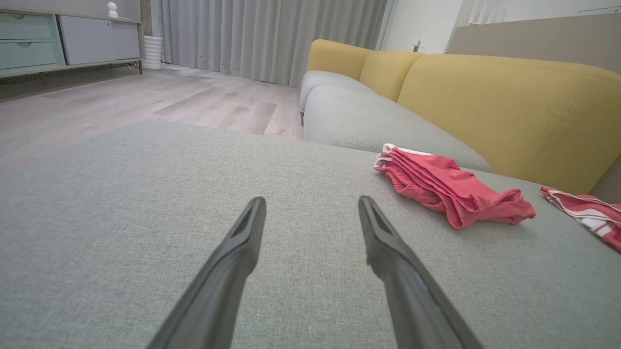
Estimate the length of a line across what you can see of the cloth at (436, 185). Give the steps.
Real size ≈ 20.9 cm
Opposite edges: (376, 158), (518, 223)
Size in pixels = √((518 − 376)² + (223 − 158)²) = 156 px
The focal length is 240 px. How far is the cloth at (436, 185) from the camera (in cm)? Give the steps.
Depth = focal length × real size ÷ size in pixels = 240 × 20.9 ÷ 156 = 32.2 cm
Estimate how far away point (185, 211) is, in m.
0.235
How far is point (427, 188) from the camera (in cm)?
29.3
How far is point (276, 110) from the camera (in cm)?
218.5
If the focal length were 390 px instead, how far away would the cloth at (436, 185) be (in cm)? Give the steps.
Depth = focal length × real size ÷ size in pixels = 390 × 20.9 ÷ 156 = 52.2 cm
